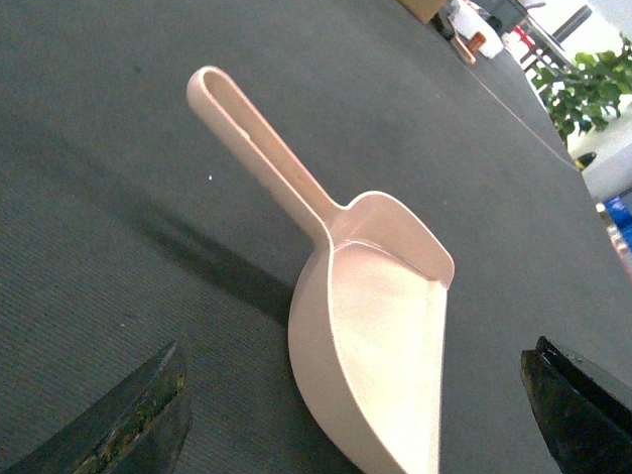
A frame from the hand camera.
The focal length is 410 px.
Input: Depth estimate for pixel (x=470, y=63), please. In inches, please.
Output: Around 49.8 inches.
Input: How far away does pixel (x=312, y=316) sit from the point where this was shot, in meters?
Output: Around 0.241 meters.
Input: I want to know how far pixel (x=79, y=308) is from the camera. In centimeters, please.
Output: Around 21.7 centimeters.
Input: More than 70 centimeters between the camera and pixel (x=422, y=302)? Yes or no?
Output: No.
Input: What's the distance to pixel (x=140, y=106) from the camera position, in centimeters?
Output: Around 32.8 centimeters.
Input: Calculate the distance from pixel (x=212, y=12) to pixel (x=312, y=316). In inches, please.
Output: Around 17.2 inches.
